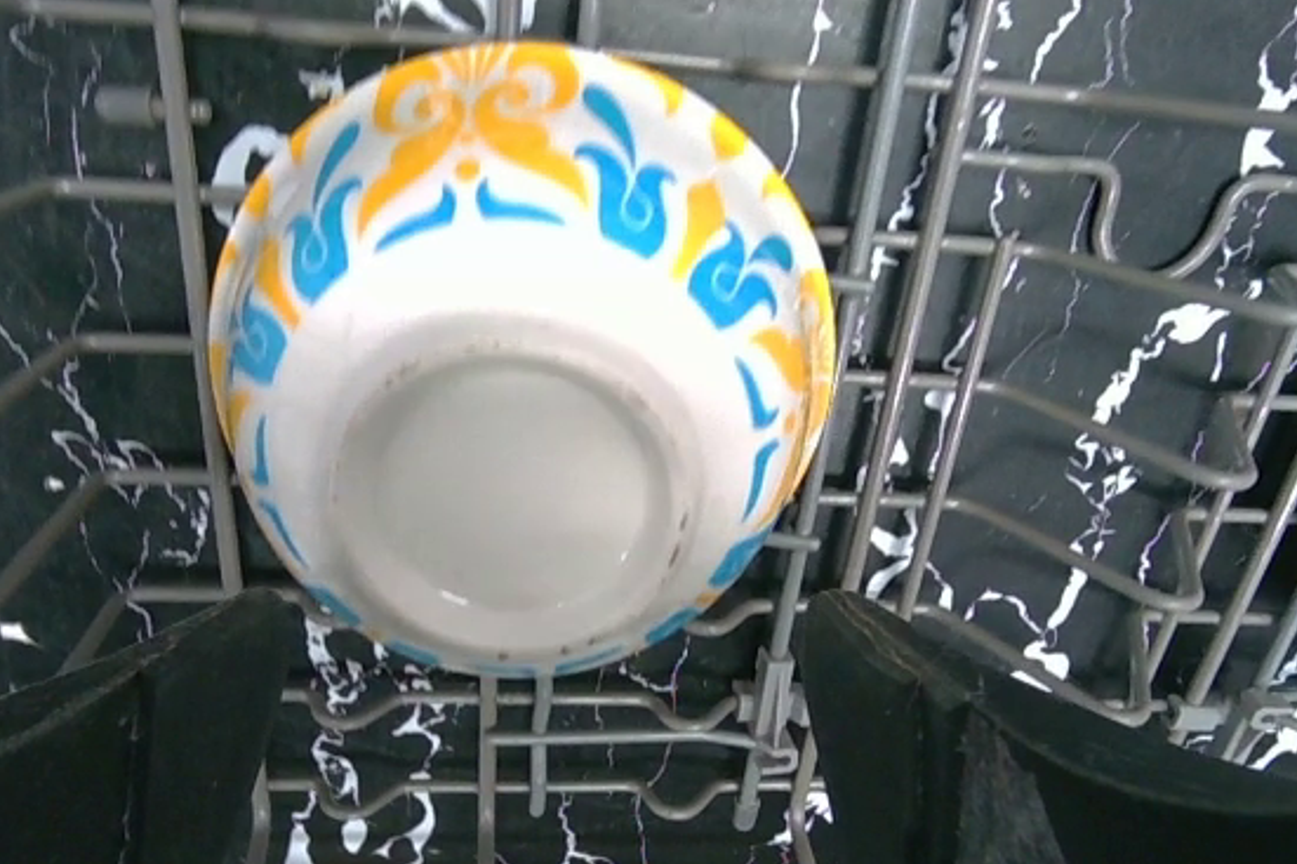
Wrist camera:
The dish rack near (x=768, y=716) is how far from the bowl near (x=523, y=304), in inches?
5.6 in
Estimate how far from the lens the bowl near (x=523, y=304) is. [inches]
5.0 in
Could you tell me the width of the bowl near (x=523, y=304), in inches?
4.2 in
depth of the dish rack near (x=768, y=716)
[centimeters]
23.2 cm
